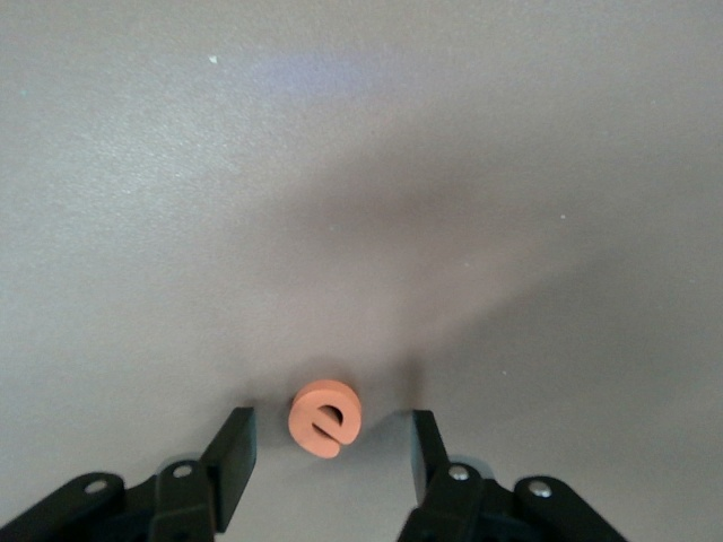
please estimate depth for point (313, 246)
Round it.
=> Looking through the camera, point (313, 246) is about 0.15m away.
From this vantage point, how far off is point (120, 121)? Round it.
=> The scene depth at point (120, 121) is 0.14m.
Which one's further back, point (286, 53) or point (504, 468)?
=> Seen from the camera, of point (286, 53) and point (504, 468) the further one is point (504, 468).
